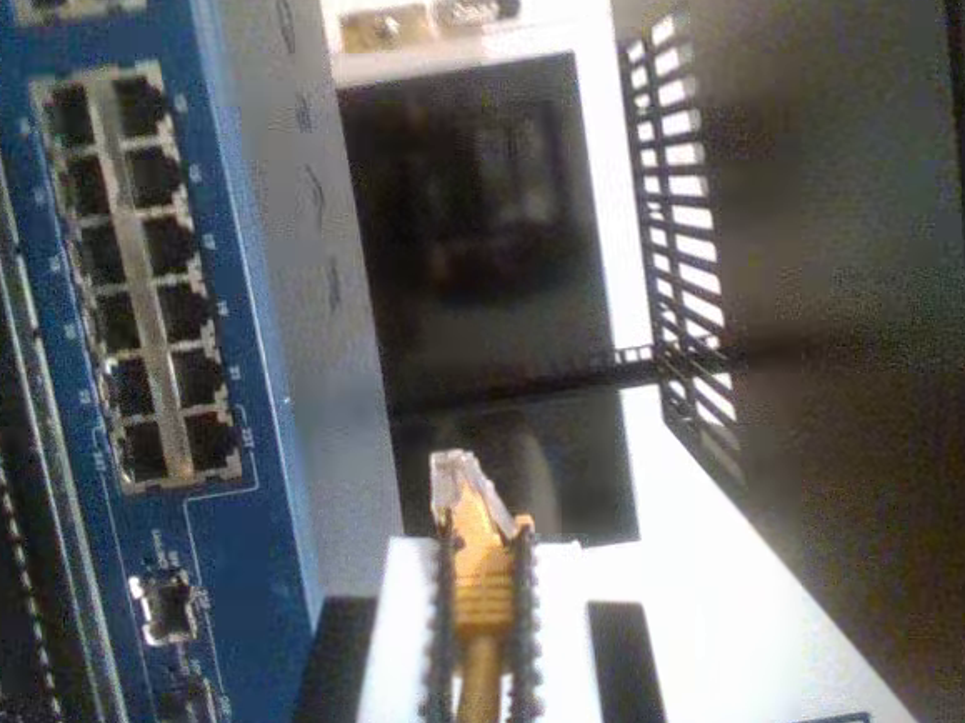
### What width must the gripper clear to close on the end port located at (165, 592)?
0.4 in

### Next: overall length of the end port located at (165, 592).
0.6 in

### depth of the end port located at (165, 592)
8.6 in

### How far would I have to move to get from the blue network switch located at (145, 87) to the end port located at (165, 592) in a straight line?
4.2 in

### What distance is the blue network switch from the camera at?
8.0 in

